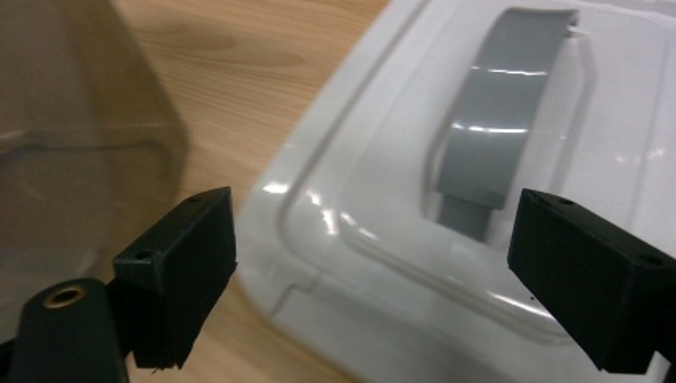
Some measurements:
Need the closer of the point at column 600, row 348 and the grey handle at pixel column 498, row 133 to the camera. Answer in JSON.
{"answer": "point at column 600, row 348"}
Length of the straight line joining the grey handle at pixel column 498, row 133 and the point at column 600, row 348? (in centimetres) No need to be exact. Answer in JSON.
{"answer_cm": 7}
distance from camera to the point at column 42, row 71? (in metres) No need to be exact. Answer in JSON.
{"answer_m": 0.22}
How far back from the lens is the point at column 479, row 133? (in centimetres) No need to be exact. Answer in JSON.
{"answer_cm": 12}
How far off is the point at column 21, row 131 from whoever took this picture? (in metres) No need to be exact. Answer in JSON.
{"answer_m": 0.20}
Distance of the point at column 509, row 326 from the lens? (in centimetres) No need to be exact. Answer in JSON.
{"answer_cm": 12}
